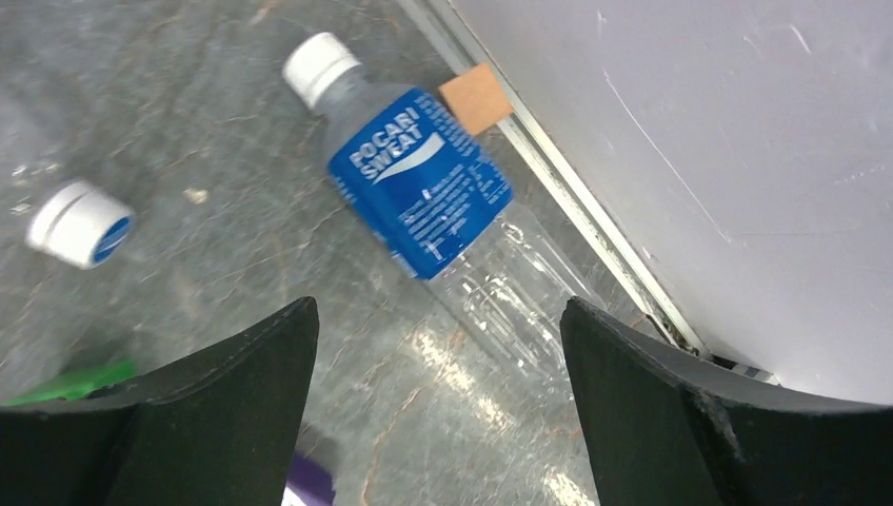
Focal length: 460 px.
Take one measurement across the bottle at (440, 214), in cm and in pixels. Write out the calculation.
Real size ≈ 6.4 cm
Edge pixels: (391, 254), (497, 168)
Size in pixels = √((497 - 391)² + (254 - 168)²) = 136 px
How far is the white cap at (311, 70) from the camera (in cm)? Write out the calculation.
Real size ≈ 3.0 cm
Edge pixels: (293, 88), (342, 43)
Size in pixels = √((342 - 293)² + (88 - 43)²) = 67 px
Depth = focal length × real size / size in pixels = 460 × 3.0 / 67 = 20.6 cm
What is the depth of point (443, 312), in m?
0.26
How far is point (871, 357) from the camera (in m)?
0.23
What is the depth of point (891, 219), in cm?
17.1
